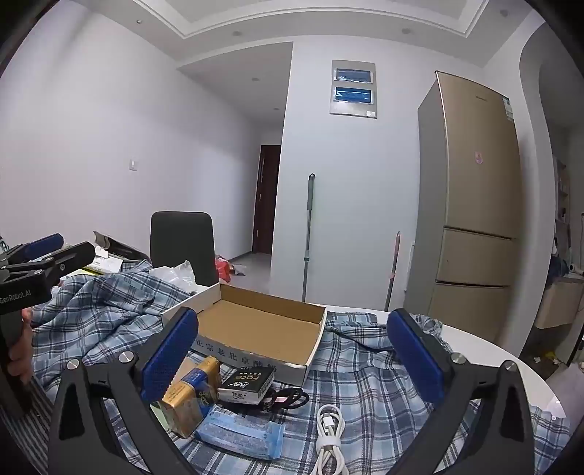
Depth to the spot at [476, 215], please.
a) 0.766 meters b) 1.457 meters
a)

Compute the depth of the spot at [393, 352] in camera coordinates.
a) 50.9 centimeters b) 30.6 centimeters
b)

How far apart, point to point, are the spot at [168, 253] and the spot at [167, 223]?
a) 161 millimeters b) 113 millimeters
a)

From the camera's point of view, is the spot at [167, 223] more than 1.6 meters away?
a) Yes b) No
b)

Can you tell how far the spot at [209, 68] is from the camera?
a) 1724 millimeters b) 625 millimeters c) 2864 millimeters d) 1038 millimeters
a)

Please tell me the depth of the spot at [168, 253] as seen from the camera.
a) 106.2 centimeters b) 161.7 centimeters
a)

